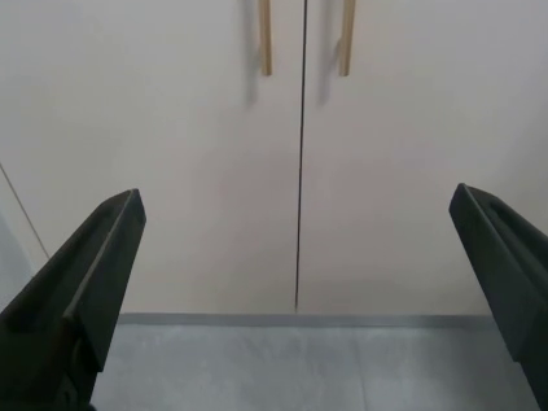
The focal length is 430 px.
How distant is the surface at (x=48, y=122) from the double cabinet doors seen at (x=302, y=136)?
30.7 cm
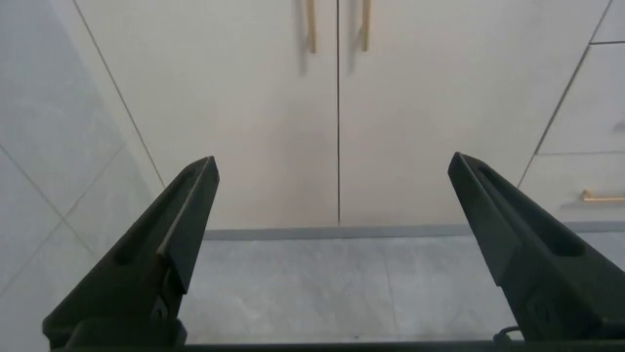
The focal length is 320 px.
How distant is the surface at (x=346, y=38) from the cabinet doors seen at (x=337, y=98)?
10.3 cm
